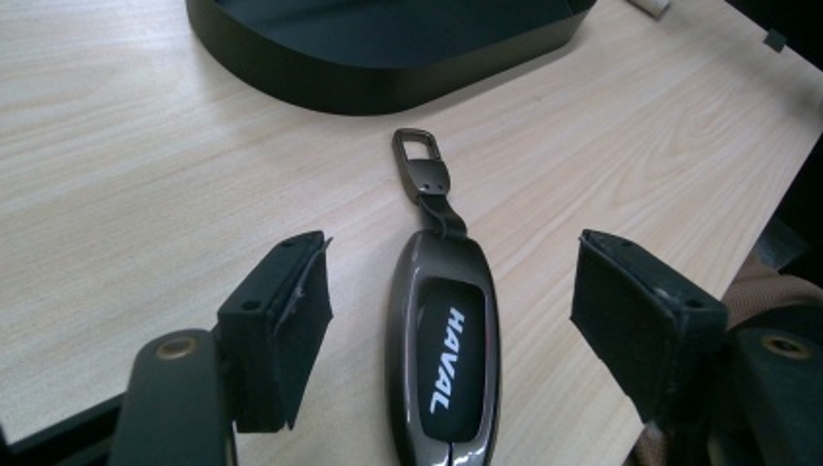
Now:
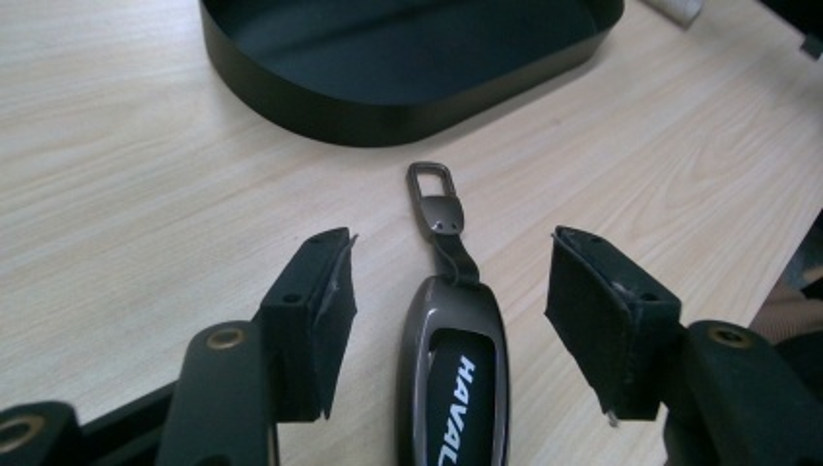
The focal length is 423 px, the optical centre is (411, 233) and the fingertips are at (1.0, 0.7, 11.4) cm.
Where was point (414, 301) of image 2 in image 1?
[401, 257]
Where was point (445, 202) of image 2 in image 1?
[431, 166]
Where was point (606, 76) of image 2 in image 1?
[584, 59]
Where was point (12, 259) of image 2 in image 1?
out of view
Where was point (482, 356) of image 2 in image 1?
[471, 305]
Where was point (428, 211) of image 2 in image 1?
[415, 174]
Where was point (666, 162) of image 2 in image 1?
[644, 137]
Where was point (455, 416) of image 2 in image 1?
[445, 364]
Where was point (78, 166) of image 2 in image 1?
[55, 123]
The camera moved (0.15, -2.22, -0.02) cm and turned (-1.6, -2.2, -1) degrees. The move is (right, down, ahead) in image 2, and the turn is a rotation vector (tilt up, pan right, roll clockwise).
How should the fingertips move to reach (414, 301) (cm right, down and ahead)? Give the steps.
Same point in image 1: (401, 257)
Lens distortion: small
Without the rotation = (401, 257) rotated by (1.6, 2.2, 1) degrees = (417, 245)
Disparity in y = 245 - 301 = -56 px
Pixels from centre = 245 - 233 = 12 px
Depth = (focal length * move down - pixels from centre * move ahead) / disparity = (423 * (-2.22) - 12 * (-0.02)) / (-56) = (-939.06 - (-0.24)) / (-56) = -938.82 / (-56) = 16.8 cm
Right of the camera = (x - centre x) * depth / focal length = (414 - 411) * 16.8 / 423 = 0.1 cm
Down from the camera = (y - centre y) * depth / focal length = (301 - 233) * 16.8 / 423 = 2.7 cm
Offset = (right, down, depth) - fingertips = (0.1, 2.7, 16.8) - (1.0, 0.7, 11.4) = (-0.9, 2.0, 5.4) cm
Would the fingertips close on that exact spot? no
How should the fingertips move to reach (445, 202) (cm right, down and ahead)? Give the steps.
Same point in image 1: (431, 166)
Lens distortion: small
Without the rotation = (431, 166) rotated by (1.6, 2.2, 1) degrees = (449, 154)
Disparity in y = 154 - 202 = -48 px
Pixels from centre = 154 - 233 = -79 px
Depth = (focal length * move down - pixels from centre * move ahead) / disparity = (423 * (-2.22) - (-79) * (-0.02)) / (-48) = (-939.06 - 1.58) / (-48) = -940.64 / (-48) = 19.6 cm
Right of the camera = (x - centre x) * depth / focal length = (445 - 411) * 19.6 / 423 = 1.6 cm
Down from the camera = (y - centre y) * depth / focal length = (202 - 233) * 19.6 / 423 = -1.4 cm
Offset = (right, down, depth) - fingertips = (1.6, -1.4, 19.6) - (1.0, 0.7, 11.4) = (0.6, -2.1, 8.2) cm
Would the fingertips close on that exact spot? no
